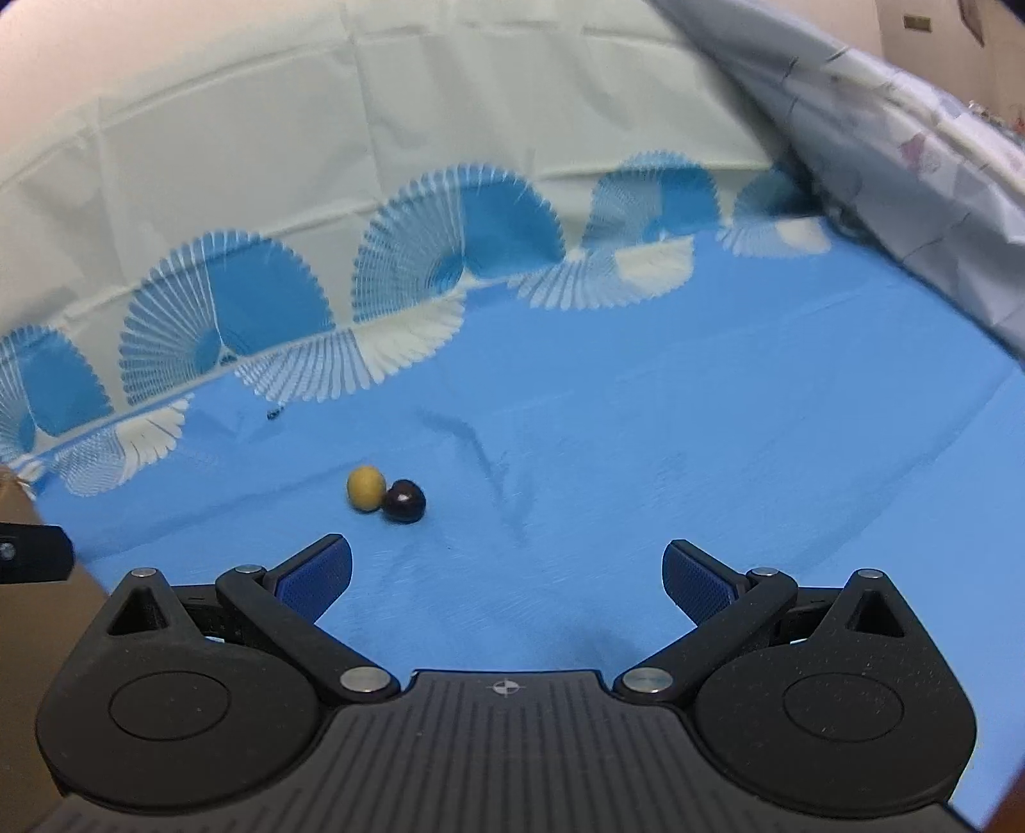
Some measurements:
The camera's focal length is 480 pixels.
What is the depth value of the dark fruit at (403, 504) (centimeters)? 28.7 cm
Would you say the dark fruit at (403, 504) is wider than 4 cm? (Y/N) N
